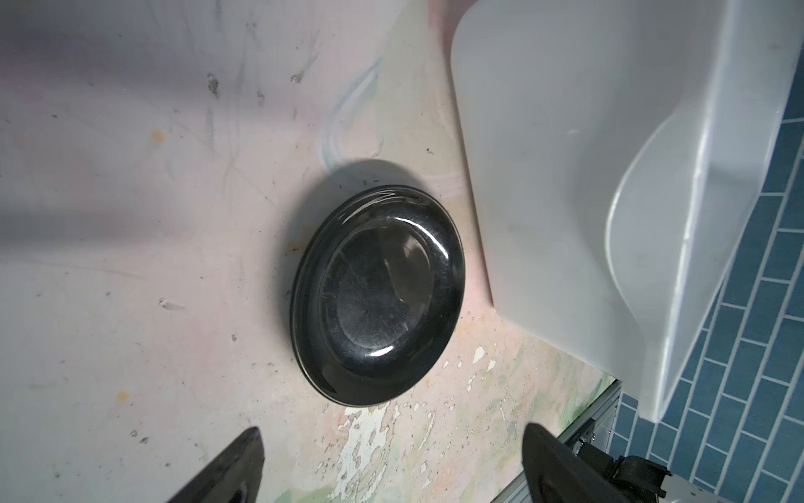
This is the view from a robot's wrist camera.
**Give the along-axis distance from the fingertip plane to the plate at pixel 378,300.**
Still 11.5 cm.

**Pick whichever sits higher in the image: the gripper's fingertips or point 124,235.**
Point 124,235 is higher in the image.

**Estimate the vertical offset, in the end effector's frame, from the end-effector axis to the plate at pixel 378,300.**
The gripper should go 2.0 cm down.

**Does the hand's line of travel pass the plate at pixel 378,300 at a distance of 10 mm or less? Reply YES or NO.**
NO

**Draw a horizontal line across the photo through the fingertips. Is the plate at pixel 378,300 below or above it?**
In the photo, the plate at pixel 378,300 is above the fingertips.

